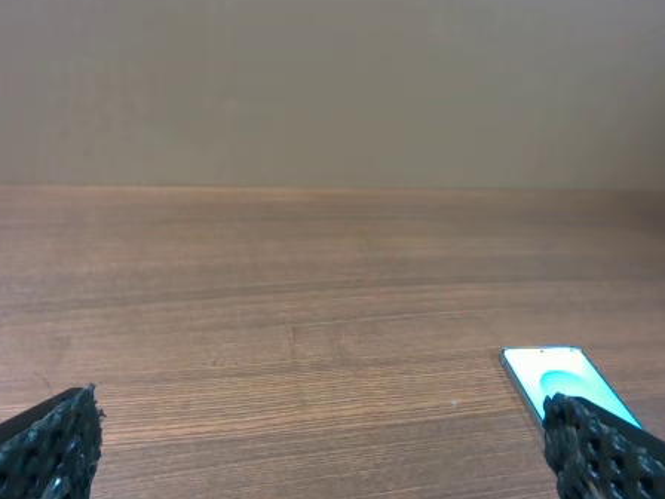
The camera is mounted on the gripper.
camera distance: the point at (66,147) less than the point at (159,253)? no
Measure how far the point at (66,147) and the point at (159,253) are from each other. 208 millimetres
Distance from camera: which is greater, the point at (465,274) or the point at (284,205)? the point at (284,205)
